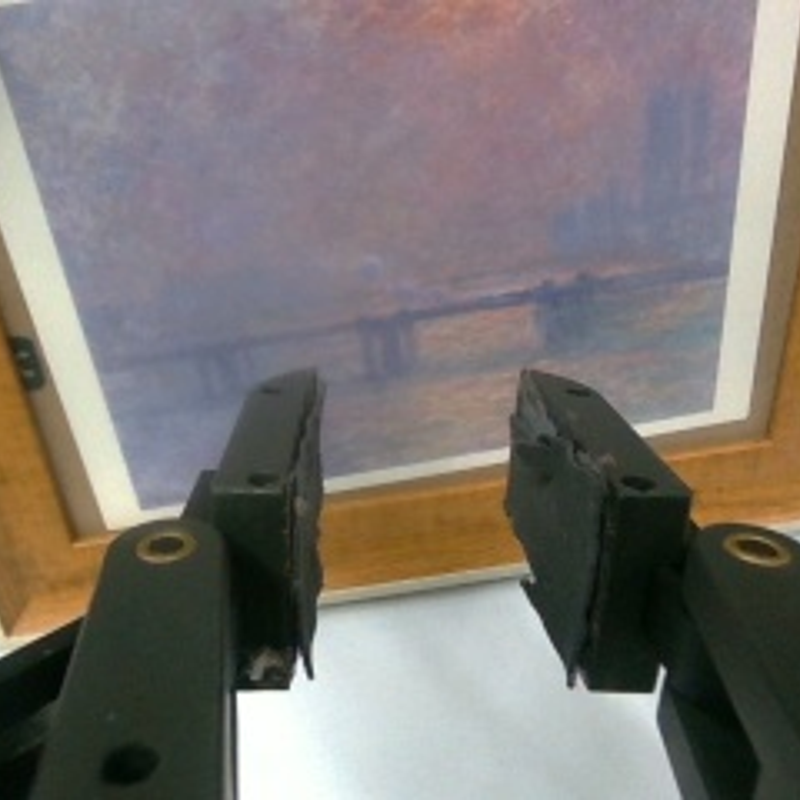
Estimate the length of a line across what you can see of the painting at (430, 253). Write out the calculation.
Actual size ~ 15.3 cm
Edges: (61, 253), (728, 253)
Size in the image = 728 - 61 = 667 px
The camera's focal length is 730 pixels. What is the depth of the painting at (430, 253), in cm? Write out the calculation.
Depth = focal length * actual size / size in the image = 730 * 15.3 / 667 = 16.7 cm
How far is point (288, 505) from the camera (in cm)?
7.6
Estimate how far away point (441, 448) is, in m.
0.192
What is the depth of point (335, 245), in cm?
16.3
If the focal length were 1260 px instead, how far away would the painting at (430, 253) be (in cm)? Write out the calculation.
Depth = focal length * actual size / size in the image = 1260 * 15.3 / 667 = 28.9 cm
